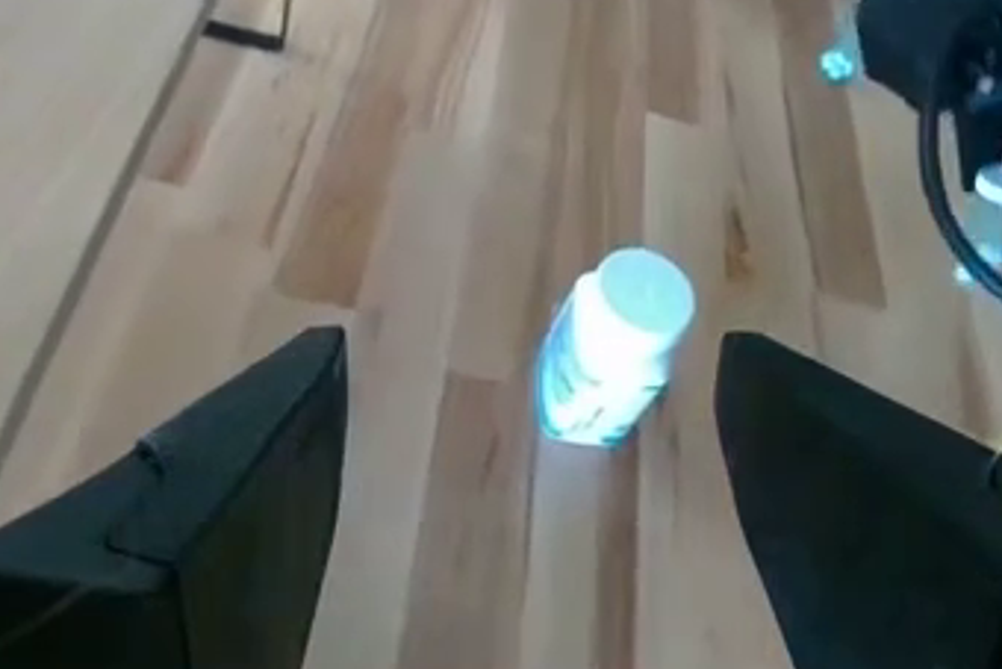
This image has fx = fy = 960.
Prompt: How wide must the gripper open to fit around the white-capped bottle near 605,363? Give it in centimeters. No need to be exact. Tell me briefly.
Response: Close to 5 cm.

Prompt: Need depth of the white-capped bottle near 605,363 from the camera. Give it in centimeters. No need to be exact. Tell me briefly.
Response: Roughly 36 cm.

